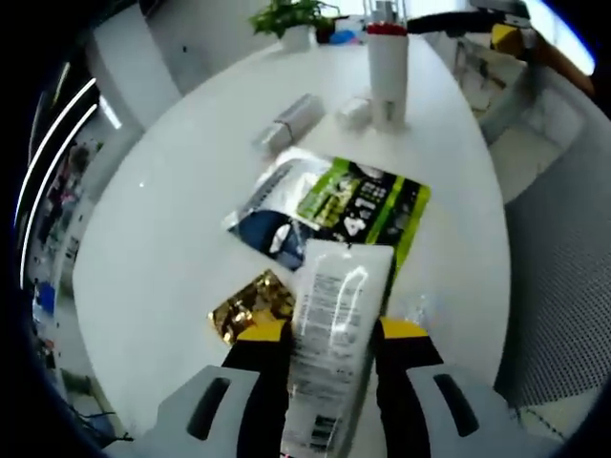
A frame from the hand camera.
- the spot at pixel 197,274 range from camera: 165 mm
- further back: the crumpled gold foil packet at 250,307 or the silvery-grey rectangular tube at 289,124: The silvery-grey rectangular tube
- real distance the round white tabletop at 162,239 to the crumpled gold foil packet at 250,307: 179 mm
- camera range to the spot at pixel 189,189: 229 mm
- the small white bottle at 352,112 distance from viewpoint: 199 mm
